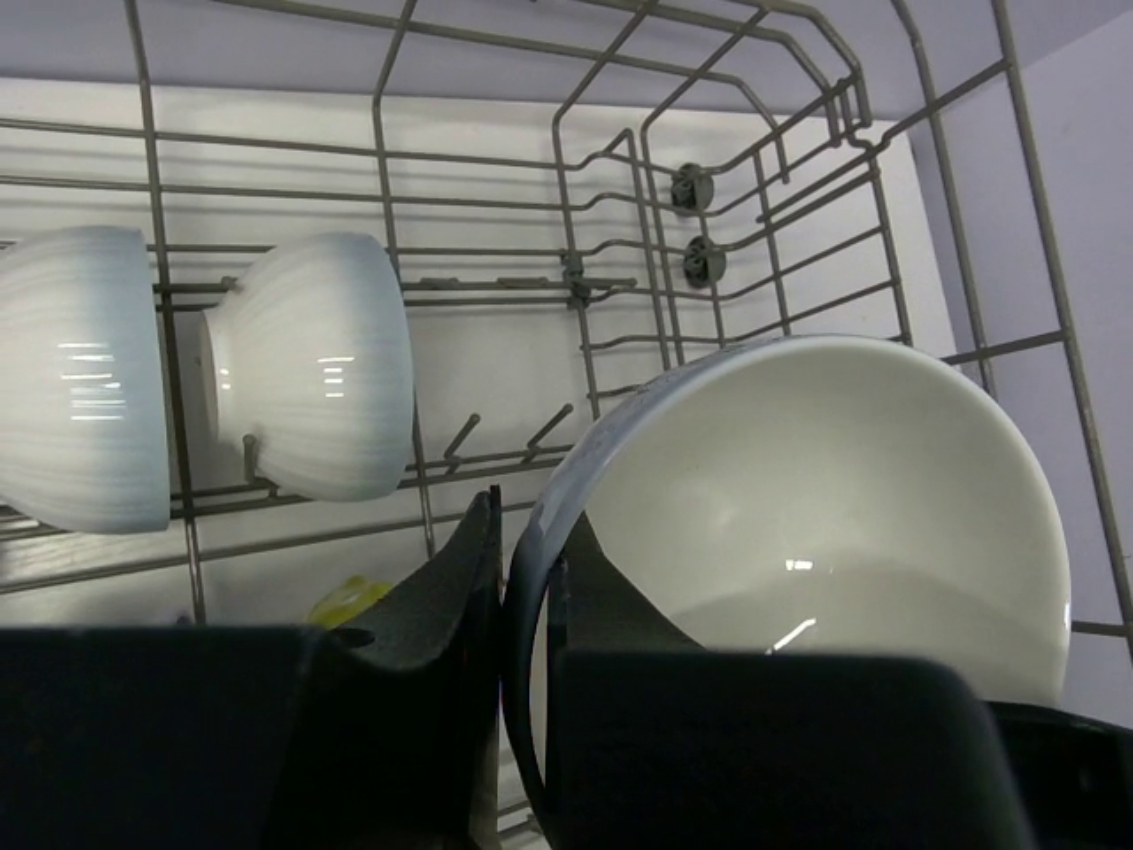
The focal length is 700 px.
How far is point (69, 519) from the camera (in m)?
0.23
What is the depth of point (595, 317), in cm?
43.4
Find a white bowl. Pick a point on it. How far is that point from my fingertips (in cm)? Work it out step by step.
Where the fingertips would meet: pixel (536, 512), depth ~ 14.9 cm
White bowl: pixel (84, 455), depth ~ 21.8 cm
Ahead = object depth - fingertip depth = 21.8 - 14.9 = 6.9 cm
Right of the fingertips ~ -14.7 cm
Down from the fingertips ~ -0.9 cm
Total distance = sqrt(ahead**2 + right**2 + down**2) = sqrt(6.9**2 + (-14.7)**2 + (-0.9)**2) = 16.3 cm
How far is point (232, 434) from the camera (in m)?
0.26
